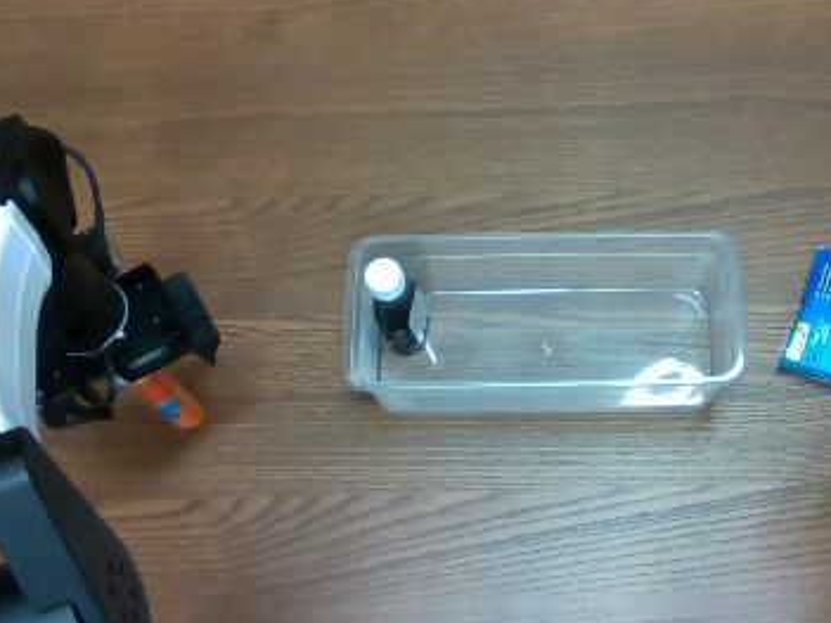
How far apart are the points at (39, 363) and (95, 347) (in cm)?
6.0
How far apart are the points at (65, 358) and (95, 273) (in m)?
0.09
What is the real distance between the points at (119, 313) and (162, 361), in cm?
5.2
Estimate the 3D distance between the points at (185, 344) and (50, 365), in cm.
8.9
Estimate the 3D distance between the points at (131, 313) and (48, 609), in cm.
31.7
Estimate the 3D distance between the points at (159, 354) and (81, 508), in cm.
28.3
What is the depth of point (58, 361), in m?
0.74
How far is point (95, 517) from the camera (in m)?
0.49
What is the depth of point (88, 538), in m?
0.48
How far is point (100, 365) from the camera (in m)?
0.73
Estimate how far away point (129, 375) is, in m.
0.75
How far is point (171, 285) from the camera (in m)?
0.79
